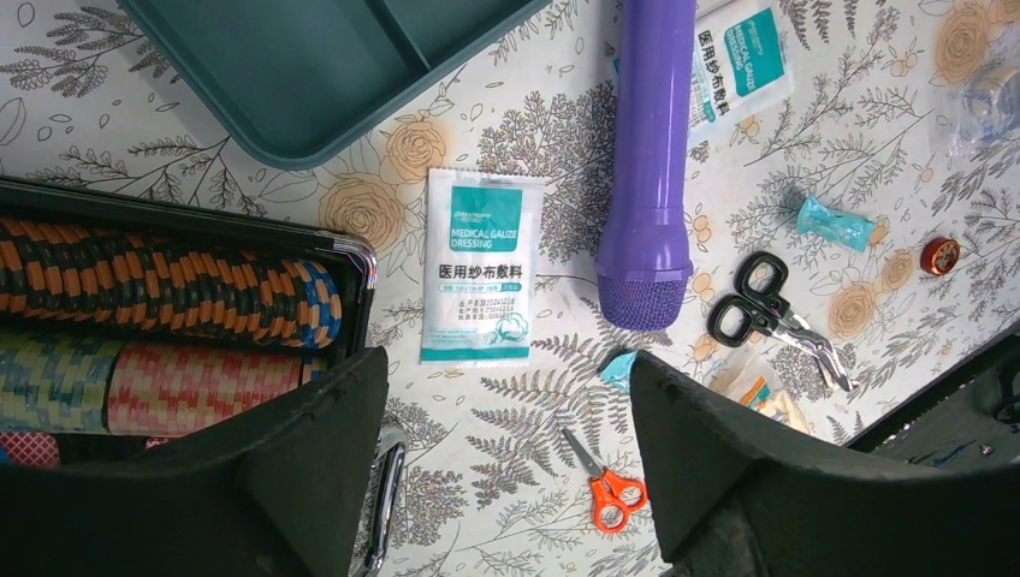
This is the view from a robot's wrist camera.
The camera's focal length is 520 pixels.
* **the gauze sachet at (x=476, y=263) length:** 9.8 centimetres.
* **the gauze sachet at (x=476, y=263) breadth:** 5.8 centimetres.
* **measured depth of the gauze sachet at (x=476, y=263):** 26.4 centimetres.
